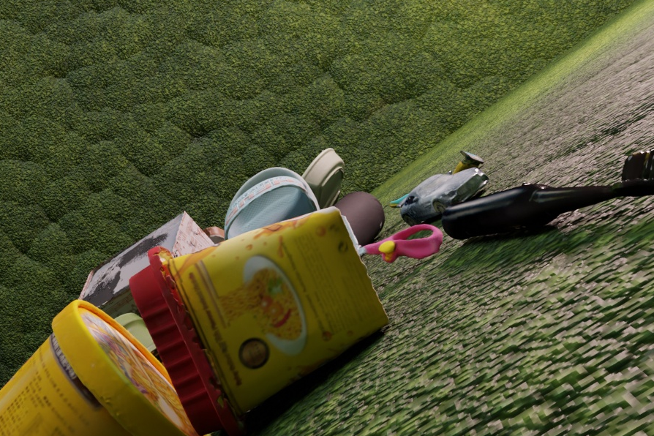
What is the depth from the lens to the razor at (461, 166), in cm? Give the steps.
Edges: (389, 202), (481, 157)
Physical span across the view ~ 12.9 cm
Span in pixels = sqrt((481 - 389)**2 + (202 - 157)**2) = 102 px
Focal length ~ 670 px
Depth = focal length * physical span / span in pixels = 670 * 12.9 / 102 = 84.7 cm
